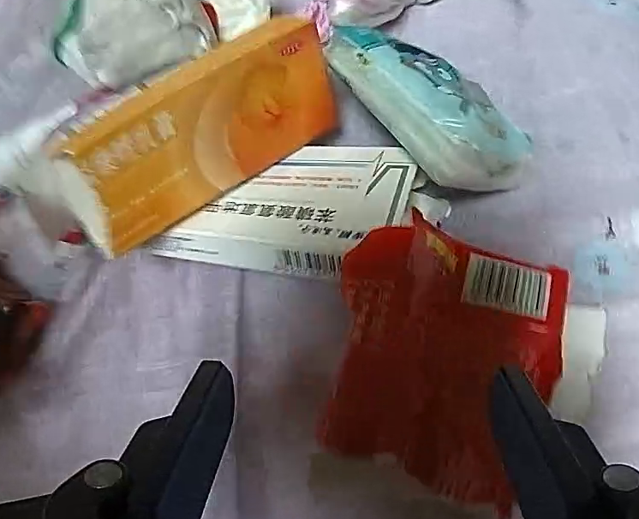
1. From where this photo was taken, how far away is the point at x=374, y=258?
Around 6.1 inches.
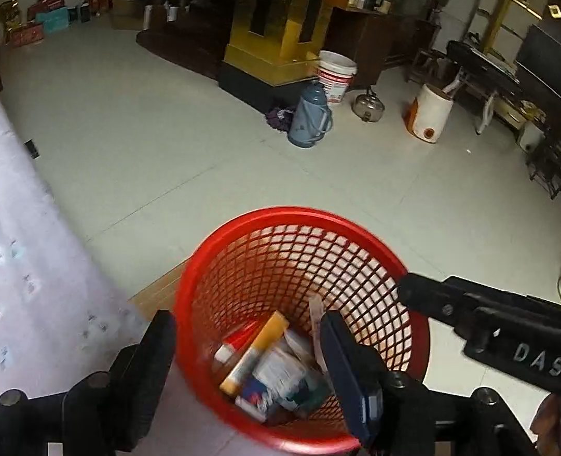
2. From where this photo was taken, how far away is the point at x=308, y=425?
Around 9.2 inches.
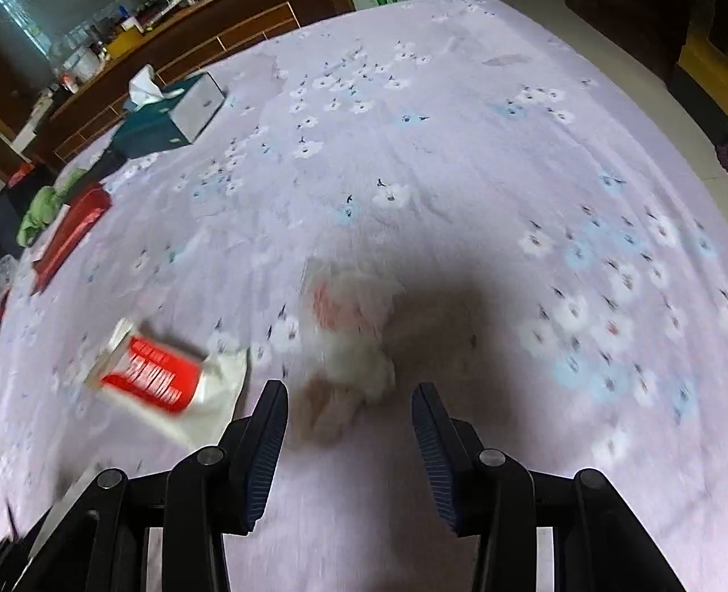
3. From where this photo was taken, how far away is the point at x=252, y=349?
Around 7.8 inches.
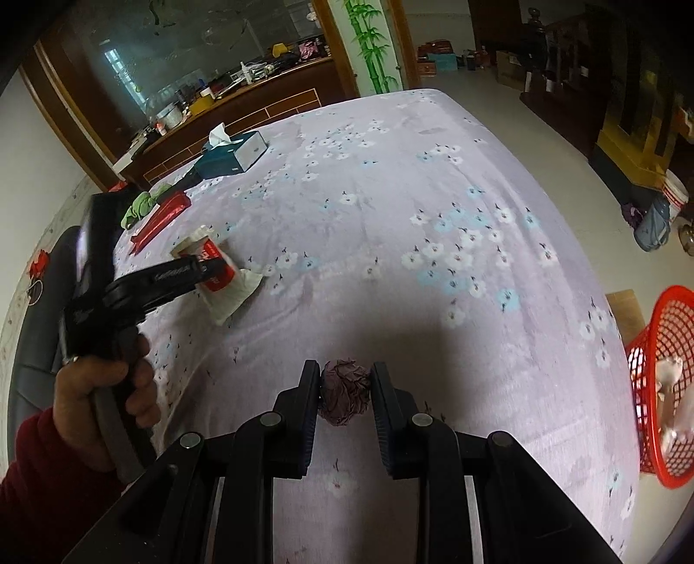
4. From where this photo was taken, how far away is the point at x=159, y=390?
Around 9.8 inches.
